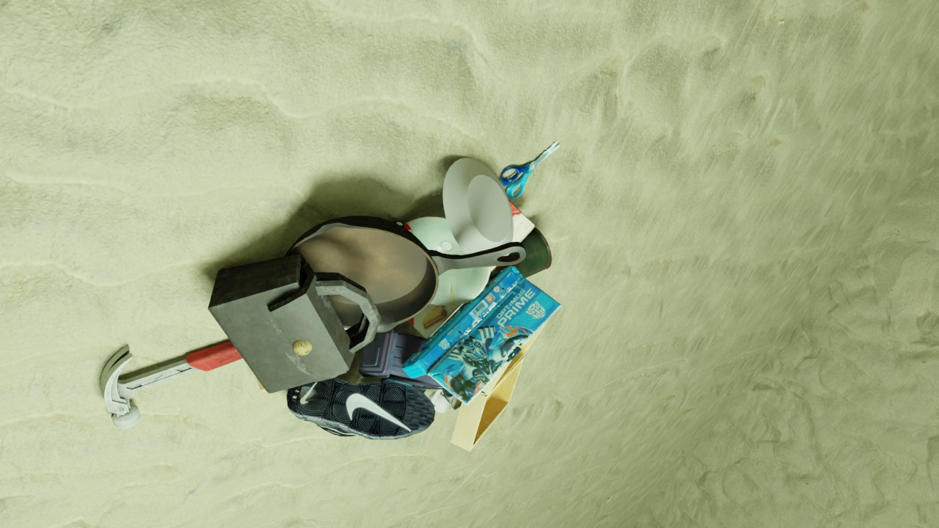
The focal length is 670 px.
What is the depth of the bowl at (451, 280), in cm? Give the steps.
Edges: (429, 216), (457, 306)
Physical span across the view ~ 15.4 cm
Span in pixels = sqrt((457 - 429)**2 + (306 - 216)**2) = 94 px
Depth = focal length * physical span / span in pixels = 670 * 15.4 / 94 = 109.8 cm
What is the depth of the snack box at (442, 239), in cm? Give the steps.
Edges: (411, 325), (532, 221)
Physical span across the view ~ 27.5 cm
Span in pixels = sqrt((532 - 411)**2 + (325 - 221)**2) = 160 px
Depth = focal length * physical span / span in pixels = 670 * 27.5 / 160 = 115.2 cm
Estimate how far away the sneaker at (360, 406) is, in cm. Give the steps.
Edges: (287, 406), (434, 409)
Physical span across the view ~ 25.7 cm
Span in pixels = sqrt((434 - 287)**2 + (409 - 406)**2) = 147 px
Depth = focal length * physical span / span in pixels = 670 * 25.7 / 147 = 117.1 cm
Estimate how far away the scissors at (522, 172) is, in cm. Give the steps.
Edges: (555, 140), (509, 198)
Physical span across the view ~ 12.5 cm
Span in pixels = sqrt((555 - 509)**2 + (198 - 140)**2) = 74 px
Depth = focal length * physical span / span in pixels = 670 * 12.5 / 74 = 113.2 cm
